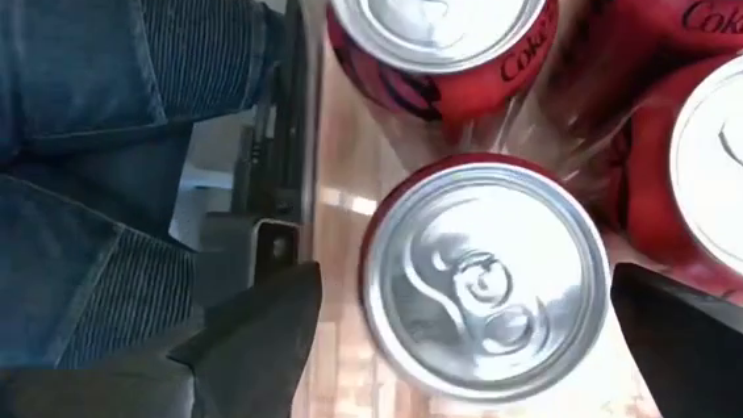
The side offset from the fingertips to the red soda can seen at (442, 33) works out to 0.7 centimeters to the left.
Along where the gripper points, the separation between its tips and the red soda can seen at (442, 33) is 1.1 centimeters.
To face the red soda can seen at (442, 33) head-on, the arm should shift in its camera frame up.
